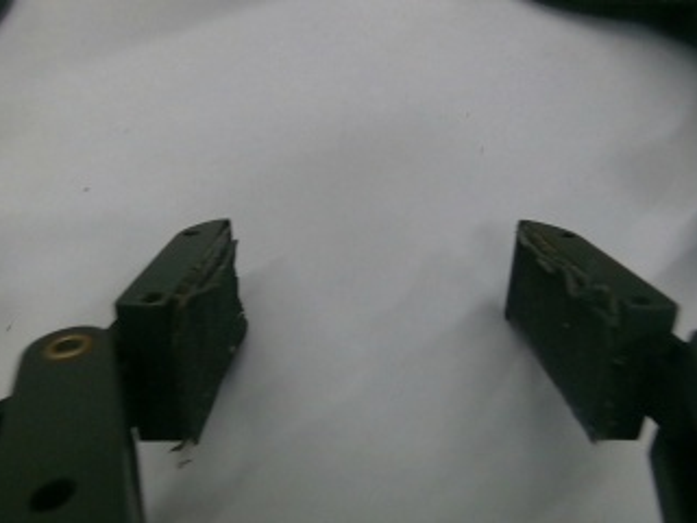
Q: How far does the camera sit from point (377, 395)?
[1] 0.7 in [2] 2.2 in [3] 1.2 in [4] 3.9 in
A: 4
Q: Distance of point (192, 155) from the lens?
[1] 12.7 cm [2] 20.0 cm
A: 1
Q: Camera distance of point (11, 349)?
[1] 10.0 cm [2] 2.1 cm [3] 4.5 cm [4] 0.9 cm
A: 1
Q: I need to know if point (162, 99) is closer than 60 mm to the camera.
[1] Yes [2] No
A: 2
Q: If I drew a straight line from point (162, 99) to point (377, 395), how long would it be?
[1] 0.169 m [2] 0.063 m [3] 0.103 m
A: 3
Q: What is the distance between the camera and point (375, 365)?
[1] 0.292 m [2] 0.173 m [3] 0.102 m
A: 3
